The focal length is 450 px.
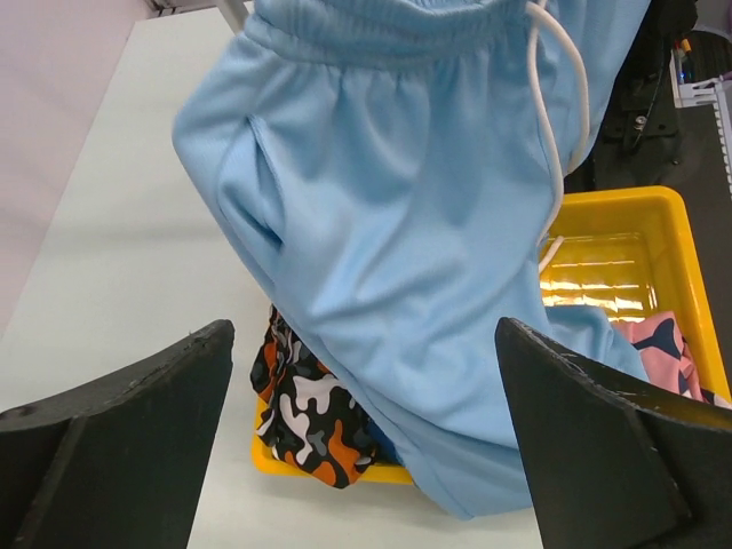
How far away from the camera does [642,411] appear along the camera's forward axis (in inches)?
2.90

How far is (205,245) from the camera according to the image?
57.2 centimetres

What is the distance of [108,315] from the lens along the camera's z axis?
572 mm

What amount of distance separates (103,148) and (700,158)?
0.799 m

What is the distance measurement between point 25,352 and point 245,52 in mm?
579

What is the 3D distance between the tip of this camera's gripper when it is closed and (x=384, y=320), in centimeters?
11.9

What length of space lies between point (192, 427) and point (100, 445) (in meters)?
0.040

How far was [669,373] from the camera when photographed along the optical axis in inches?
12.26

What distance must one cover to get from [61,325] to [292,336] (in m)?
0.386

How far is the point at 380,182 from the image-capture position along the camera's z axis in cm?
26.7

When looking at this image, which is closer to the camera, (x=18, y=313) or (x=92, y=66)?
(x=18, y=313)

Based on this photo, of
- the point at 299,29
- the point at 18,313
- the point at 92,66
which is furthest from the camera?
the point at 92,66

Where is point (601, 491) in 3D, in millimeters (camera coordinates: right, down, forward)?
(43, 40, 82)

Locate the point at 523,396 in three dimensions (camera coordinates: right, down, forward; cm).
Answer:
(4.2, 3.3, 12.3)

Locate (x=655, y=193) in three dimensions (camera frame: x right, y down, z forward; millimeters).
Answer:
(245, -72, 380)

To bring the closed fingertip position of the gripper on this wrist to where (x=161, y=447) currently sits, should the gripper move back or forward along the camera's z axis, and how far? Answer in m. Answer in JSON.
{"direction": "back", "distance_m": 0.051}

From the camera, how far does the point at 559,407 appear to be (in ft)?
0.327

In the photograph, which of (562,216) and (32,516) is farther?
(562,216)

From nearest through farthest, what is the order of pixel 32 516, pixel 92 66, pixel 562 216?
pixel 32 516, pixel 562 216, pixel 92 66

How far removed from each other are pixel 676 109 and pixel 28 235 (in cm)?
84.4

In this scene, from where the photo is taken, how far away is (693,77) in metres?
0.479

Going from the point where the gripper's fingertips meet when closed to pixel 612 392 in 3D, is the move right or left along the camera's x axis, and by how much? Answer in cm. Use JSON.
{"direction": "right", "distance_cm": 4.8}

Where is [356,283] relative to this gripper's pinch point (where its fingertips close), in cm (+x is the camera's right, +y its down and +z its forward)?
(-0.6, -1.5, 10.4)

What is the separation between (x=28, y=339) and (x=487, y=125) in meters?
0.641

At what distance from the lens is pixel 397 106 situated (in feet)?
0.861

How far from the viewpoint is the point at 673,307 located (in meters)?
0.373

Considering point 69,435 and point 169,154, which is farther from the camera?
point 169,154
